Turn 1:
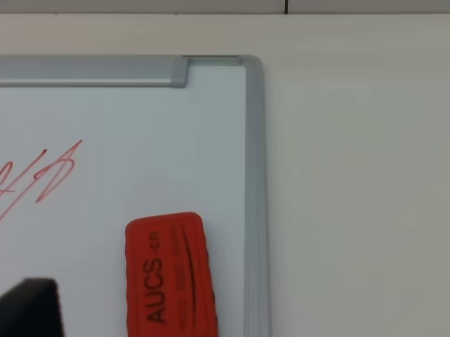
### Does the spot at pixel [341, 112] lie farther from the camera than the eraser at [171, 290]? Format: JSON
{"result": true}

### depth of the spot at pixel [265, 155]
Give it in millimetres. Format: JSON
{"result_mm": 499}

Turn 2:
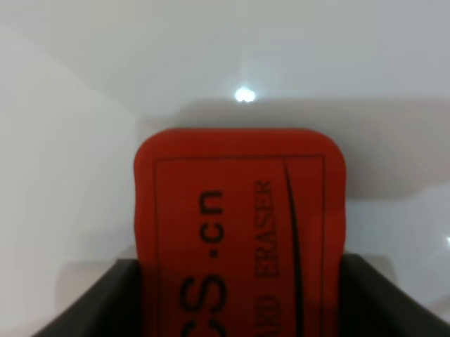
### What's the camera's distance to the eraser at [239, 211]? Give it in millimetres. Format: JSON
{"result_mm": 110}

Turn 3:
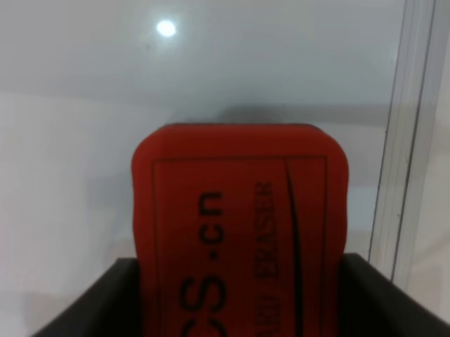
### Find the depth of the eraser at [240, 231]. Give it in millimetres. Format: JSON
{"result_mm": 108}

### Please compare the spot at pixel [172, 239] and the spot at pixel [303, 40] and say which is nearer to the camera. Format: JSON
{"result": "spot at pixel [172, 239]"}

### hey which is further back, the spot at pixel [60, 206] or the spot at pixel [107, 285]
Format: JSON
{"result": "spot at pixel [60, 206]"}

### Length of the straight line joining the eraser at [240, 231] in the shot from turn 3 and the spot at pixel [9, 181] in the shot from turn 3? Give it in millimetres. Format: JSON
{"result_mm": 107}

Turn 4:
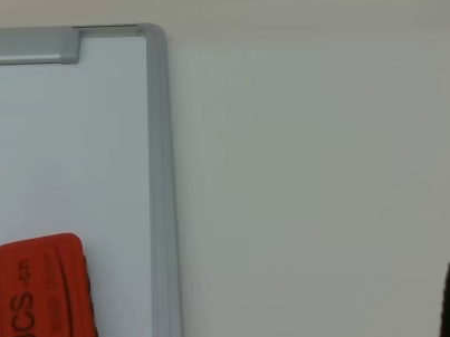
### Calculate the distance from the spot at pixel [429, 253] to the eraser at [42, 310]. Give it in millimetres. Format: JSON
{"result_mm": 242}

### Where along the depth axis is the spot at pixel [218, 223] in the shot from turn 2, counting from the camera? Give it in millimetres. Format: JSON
{"result_mm": 110}

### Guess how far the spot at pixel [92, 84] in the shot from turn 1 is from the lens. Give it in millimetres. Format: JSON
{"result_mm": 554}

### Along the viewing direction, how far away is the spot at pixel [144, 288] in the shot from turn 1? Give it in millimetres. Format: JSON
{"result_mm": 386}

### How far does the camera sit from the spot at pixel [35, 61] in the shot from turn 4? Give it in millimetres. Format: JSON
{"result_mm": 535}

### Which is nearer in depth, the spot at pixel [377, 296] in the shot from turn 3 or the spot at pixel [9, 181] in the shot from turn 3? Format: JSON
{"result": "spot at pixel [377, 296] in the shot from turn 3"}

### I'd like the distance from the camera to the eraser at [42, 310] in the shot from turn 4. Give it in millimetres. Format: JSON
{"result_mm": 371}

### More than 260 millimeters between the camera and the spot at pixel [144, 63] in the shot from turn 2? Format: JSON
{"result": false}

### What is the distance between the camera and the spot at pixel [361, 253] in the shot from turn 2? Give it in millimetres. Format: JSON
{"result_mm": 141}

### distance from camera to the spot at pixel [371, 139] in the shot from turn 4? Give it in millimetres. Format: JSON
{"result_mm": 509}

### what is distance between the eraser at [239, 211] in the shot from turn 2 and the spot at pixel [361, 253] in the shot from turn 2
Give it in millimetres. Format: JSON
{"result_mm": 53}

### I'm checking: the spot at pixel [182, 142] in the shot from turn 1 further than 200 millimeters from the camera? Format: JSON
{"result": true}

